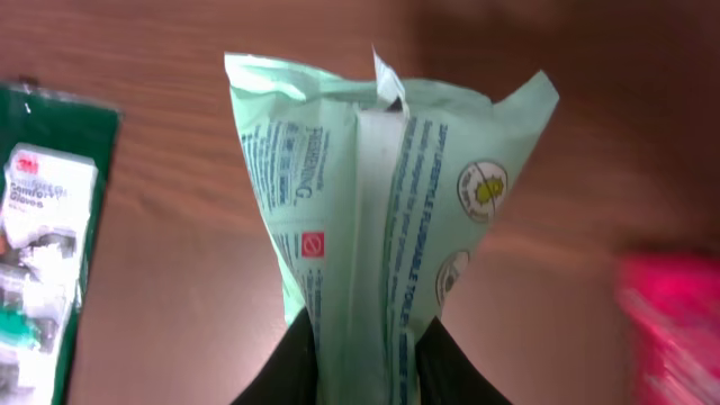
[request] The spot at pixel (448, 350) and the spot at pixel (514, 387): which one is nearer to the camera? Reply in plain English.
[reply] The spot at pixel (448, 350), by the look of it.
[request] Of the spot at pixel (672, 312) and the spot at pixel (50, 100), which has the smaller depth? Reply in plain English.
[reply] Should be the spot at pixel (672, 312).
[request] How far is it from the spot at pixel (514, 387) over to the spot at pixel (672, 312)? Reply in plain English.
[reply] The distance is about 9.2 centimetres.
[request] Estimate, in the real 3D scene, the distance from the spot at pixel (448, 350) to the spot at pixel (263, 252). Reply in plain English.
[reply] I get 18.1 centimetres.
[request] Along the viewing direction, how far away is the spot at pixel (33, 227)? Reply in plain English.
[reply] Its depth is about 24.0 centimetres.
[request] Please compute the straight-line distance between the spot at pixel (212, 361) and the spot at pixel (33, 227). Reply in plain English.
[reply] Around 14.8 centimetres.
[request] Range to the spot at pixel (212, 361)? Reply in plain English.
[reply] It's roughly 24.1 centimetres from the lens.
[request] How far into the scene is the spot at pixel (263, 252), counting from the camera? Reply in plain English.
[reply] Looks like 23.2 centimetres.
